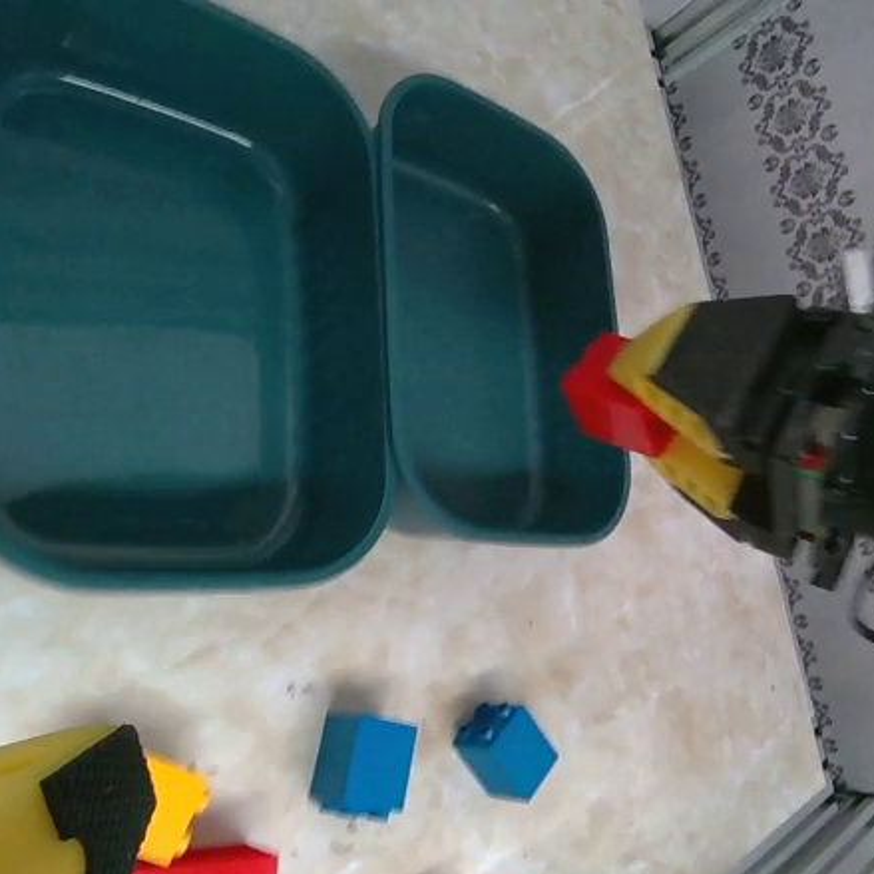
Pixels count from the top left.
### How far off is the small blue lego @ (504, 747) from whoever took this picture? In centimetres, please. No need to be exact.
approximately 40 cm

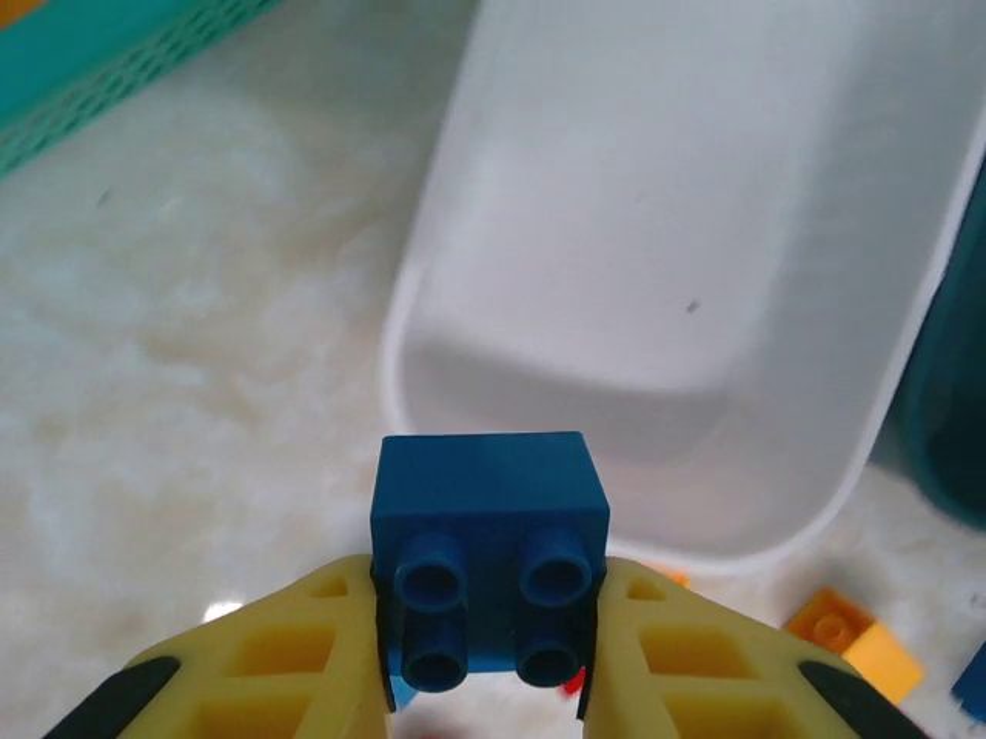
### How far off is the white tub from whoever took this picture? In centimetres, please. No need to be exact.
approximately 24 cm

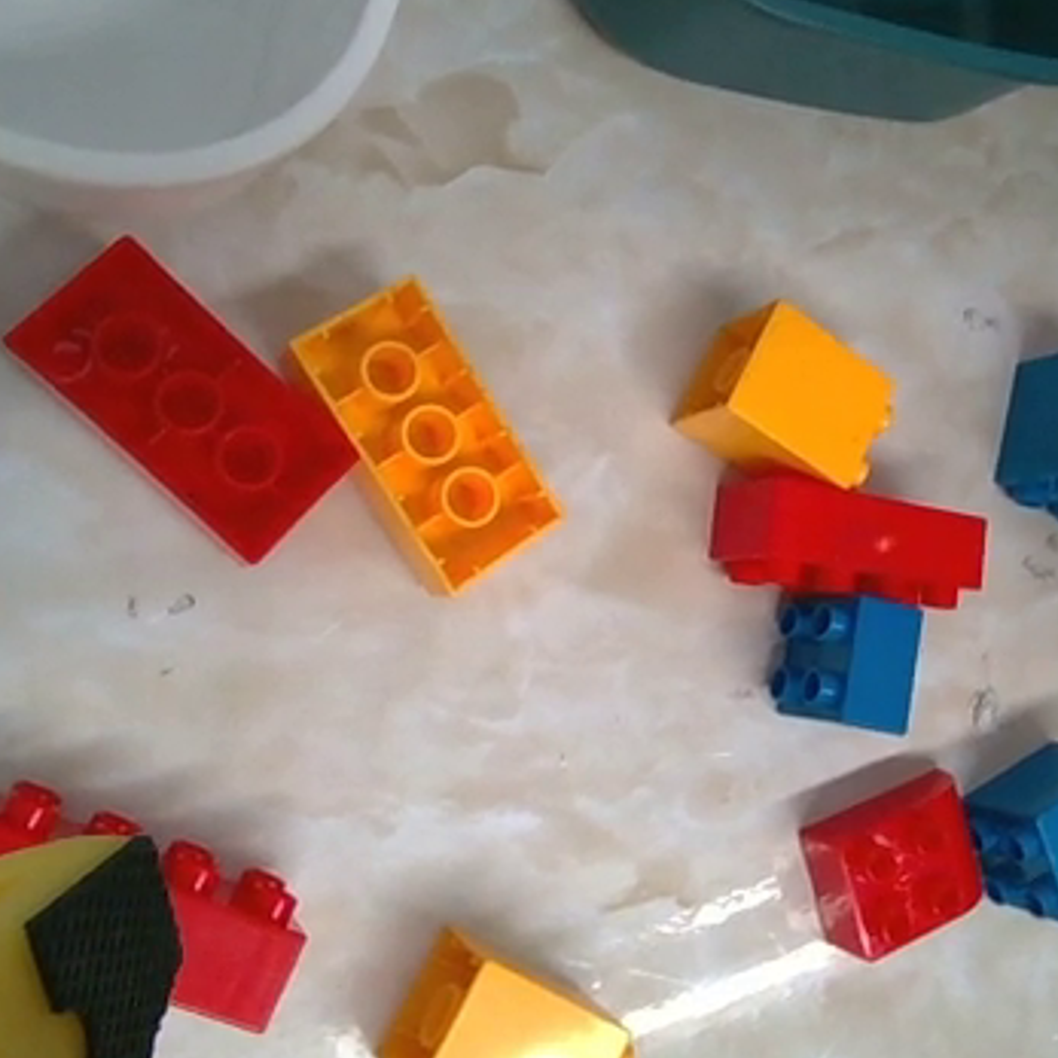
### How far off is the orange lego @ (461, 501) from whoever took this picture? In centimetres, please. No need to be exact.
approximately 26 cm

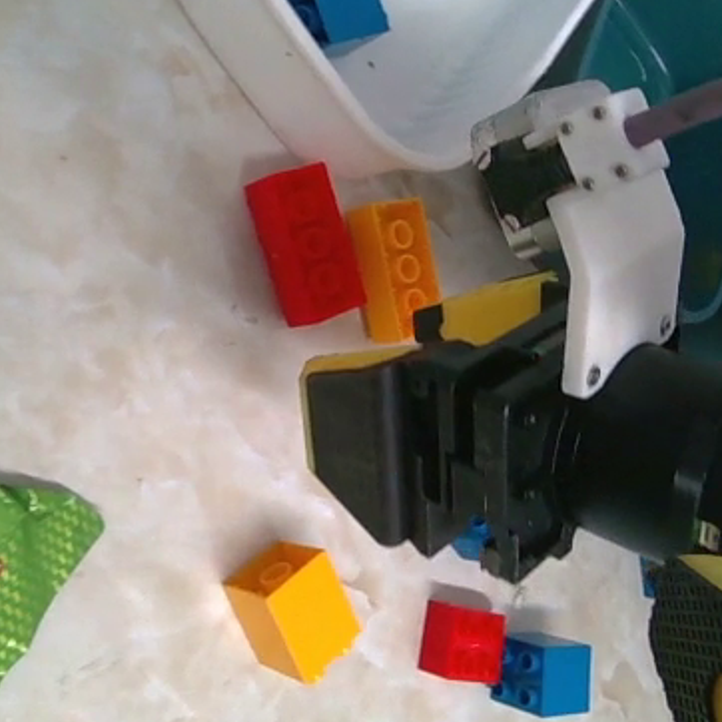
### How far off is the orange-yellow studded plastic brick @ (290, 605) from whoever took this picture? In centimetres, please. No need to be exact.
approximately 29 cm

